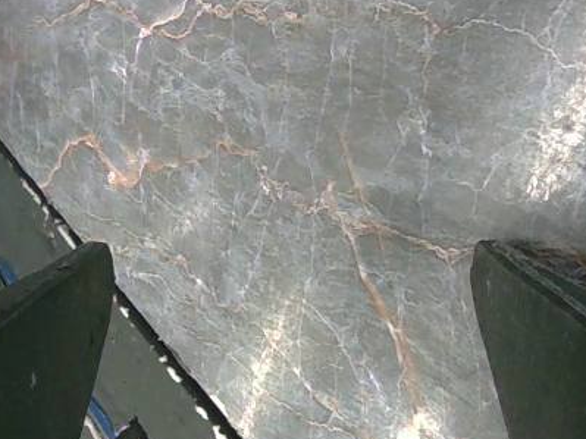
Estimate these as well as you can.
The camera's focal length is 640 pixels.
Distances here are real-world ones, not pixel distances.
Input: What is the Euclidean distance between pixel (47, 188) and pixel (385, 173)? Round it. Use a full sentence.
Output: A straight line from pixel (47, 188) to pixel (385, 173) would be 22 cm long.
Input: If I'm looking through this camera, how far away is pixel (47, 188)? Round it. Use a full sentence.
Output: Pixel (47, 188) appears at a camera distance of 33 cm.
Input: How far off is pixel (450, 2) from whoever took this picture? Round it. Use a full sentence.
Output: The distance between the lens and pixel (450, 2) is 15 cm.
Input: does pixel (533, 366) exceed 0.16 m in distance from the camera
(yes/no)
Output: No
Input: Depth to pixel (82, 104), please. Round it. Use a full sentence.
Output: Measured from the camera, pixel (82, 104) is 29 cm away.
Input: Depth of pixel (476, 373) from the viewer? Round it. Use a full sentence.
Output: Pixel (476, 373) appears at a camera distance of 16 cm.
